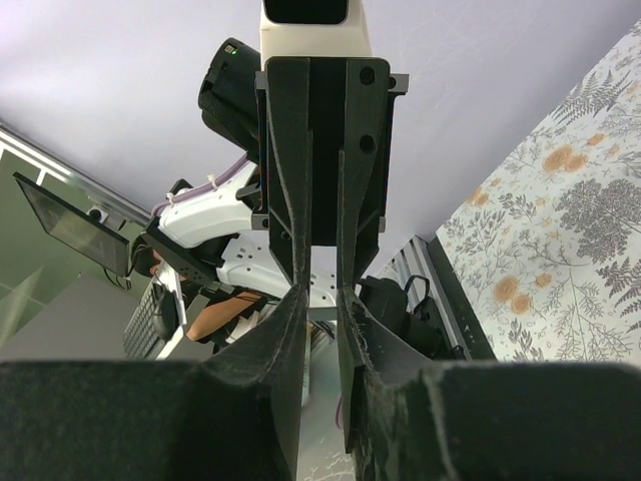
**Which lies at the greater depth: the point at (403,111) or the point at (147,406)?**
the point at (403,111)

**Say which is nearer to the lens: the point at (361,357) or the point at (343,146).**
the point at (361,357)

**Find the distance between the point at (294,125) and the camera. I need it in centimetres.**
roughly 18.4 centimeters

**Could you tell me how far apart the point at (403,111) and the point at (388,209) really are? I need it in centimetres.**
roughly 19.9 centimeters

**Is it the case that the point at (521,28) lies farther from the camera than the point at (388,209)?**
no

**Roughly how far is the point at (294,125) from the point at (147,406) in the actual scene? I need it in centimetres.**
roughly 16.7 centimeters

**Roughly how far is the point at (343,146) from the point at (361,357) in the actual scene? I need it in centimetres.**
roughly 12.7 centimeters

